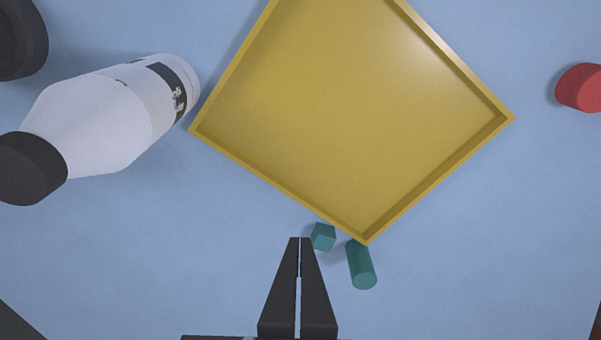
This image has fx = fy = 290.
From where this photo was taken, how far away is the spot at (167, 150)? Give it in mm. Roughly is fine. Leave out the unit.
=> 305
camera to the cylinder seen at (360, 265) longer than camera to the bottle seen at (94, 125)? True or false?
=> True.
Could you estimate how far the tray seen at (349, 109) is from the camera? Give it in mm. Roughly is fine. Leave out the unit.
=> 283
What's the distance from my viewpoint to the spot at (49, 207)? Give it in mm. Roughly is fine. Leave out the unit.
=> 338
Taking depth into account, what's the distance between the tray seen at (349, 109) and the cube seen at (323, 237)? Give it in mm. Roughly is fine. Leave out the unit.
=> 147
Who's farther from the camera here, the cube seen at (323, 237) or the spot at (470, 100)?
=> cube seen at (323, 237)
